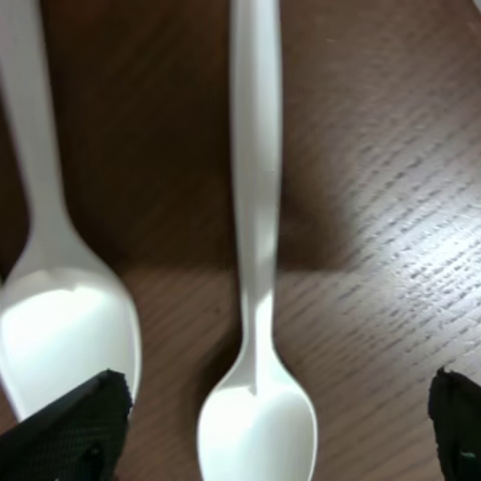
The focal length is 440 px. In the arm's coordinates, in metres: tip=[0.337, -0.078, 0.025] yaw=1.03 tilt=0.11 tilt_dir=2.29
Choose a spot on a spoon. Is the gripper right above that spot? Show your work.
Spoon: at (259, 418)
Where the gripper would land: (268, 319)
Error right in the picture ≈ -0.002 m
Error up in the picture ≈ -0.032 m
Picture right, in the arm's axes = (cos(yaw), sin(yaw)) = (cos(1.03), sin(1.03)) = (0.515, 0.857)
Picture up, in the arm's axes = (-sin(yaw), cos(yaw)) = (-0.857, 0.515)
Move = error right · picture right + error up · picture up = -0.002 · (0.515, 0.857) + (-0.032) · (-0.857, 0.515) = (0.026, -0.018) m
Target = tip + move = (0.337, -0.078) + (0.026, -0.018) = (0.363, -0.096) m
Length of the move = √(0.026² + (-0.018)²) = 0.032 m
Lined up (within 0.02 m)? 0.032 ≥ 0.02, so no
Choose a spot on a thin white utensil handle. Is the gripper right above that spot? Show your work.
Thin white utensil handle: at (255, 44)
Where the gripper would land: (268, 319)
Error right in the picture ≈ -0.003 m
Error up in the picture ≈ 0.073 m
Picture right, in the arm's axes = (cos(yaw), sin(yaw)) = (cos(1.03), sin(1.03)) = (0.515, 0.857)
Picture up, in the arm's axes = (-sin(yaw), cos(yaw)) = (-0.857, 0.515)
Move = error right · picture right + error up · picture up = -0.003 · (0.515, 0.857) + 0.073 · (-0.857, 0.515) = (-0.064, 0.035) m
Target = tip + move = (0.337, -0.078) + (-0.064, 0.035) = (0.273, -0.043) m
Length of the move = √((-0.064)² + 0.035²) = 0.073 m
Lined up (within 0.02 m)? 0.073 ≥ 0.02, so no
